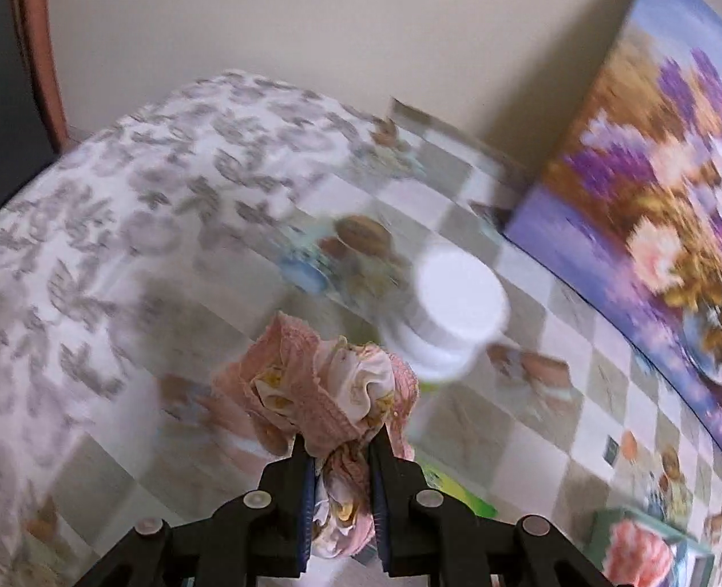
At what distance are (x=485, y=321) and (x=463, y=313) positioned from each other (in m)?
0.011

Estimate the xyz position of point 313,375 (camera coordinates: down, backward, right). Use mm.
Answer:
(26, -109, -15)

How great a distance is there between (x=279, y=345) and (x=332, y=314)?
133 mm

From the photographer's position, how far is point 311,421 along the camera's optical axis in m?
0.102

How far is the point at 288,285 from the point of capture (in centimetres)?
26.0

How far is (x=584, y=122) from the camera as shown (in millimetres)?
253

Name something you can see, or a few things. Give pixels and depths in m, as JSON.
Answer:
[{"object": "pink frilly scrunchie", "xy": [321, 385], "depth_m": 0.109}]

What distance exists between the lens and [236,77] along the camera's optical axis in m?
0.447

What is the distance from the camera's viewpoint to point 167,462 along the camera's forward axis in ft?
0.565

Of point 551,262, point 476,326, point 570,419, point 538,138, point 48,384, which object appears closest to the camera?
point 476,326

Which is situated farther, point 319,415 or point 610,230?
point 610,230

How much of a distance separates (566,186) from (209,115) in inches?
16.21

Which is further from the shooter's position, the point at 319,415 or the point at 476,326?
the point at 476,326

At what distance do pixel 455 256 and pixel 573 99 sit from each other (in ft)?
1.049

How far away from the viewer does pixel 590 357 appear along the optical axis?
294 mm

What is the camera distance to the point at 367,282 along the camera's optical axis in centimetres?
27.7

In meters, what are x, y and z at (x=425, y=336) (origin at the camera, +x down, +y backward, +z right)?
(0.019, -0.157, 0.029)

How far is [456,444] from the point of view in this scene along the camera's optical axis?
22.1 cm
